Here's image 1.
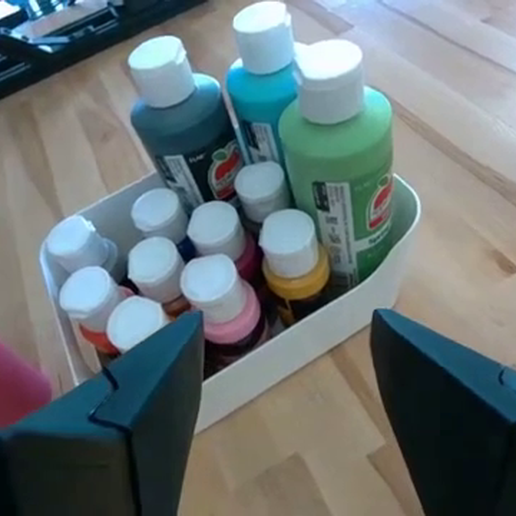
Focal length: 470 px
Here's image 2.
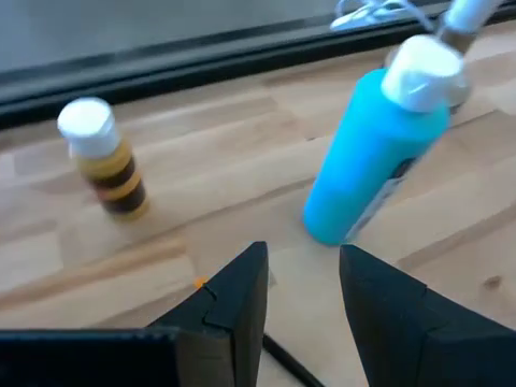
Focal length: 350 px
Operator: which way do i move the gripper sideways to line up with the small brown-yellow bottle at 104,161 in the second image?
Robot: left
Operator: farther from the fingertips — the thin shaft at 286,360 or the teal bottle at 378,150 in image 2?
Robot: thin shaft
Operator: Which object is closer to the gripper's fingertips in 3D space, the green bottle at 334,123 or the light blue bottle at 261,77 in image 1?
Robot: green bottle
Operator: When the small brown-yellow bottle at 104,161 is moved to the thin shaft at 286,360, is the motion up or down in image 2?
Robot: down
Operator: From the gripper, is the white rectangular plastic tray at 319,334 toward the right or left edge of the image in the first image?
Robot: right
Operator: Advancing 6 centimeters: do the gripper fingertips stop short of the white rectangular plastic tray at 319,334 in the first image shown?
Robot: Yes
